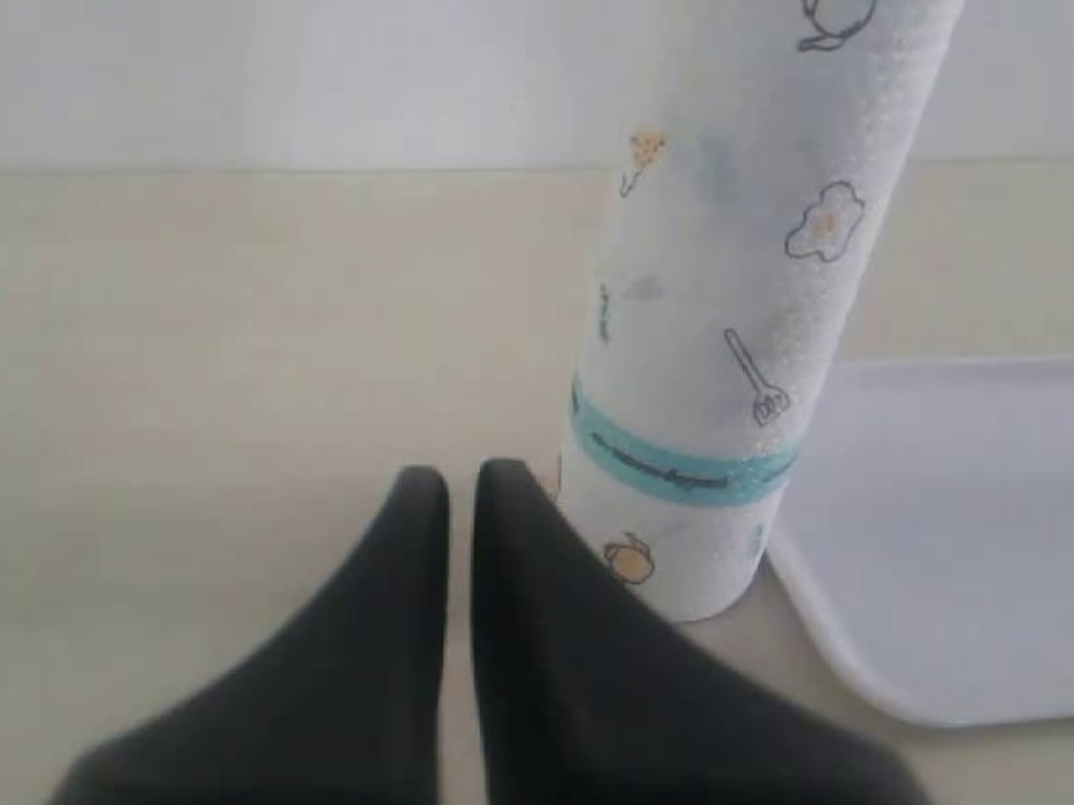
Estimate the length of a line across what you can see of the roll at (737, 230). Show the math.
Actual size ≈ 7.4 cm
Edge pixels: (617, 187), (861, 275)
Size in the image = √((861 − 617)² + (275 − 187)²) = 259 px
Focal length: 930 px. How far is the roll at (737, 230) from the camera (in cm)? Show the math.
Distance = focal length × actual size / size in the image = 930 × 7.4 / 259 = 26.6 cm
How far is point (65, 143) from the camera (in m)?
0.65
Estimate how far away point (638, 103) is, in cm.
26.5
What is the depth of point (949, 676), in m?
0.33
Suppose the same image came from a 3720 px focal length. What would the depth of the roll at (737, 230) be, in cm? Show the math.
Distance = focal length × actual size / size in the image = 3720 × 7.4 / 259 = 106.3 cm
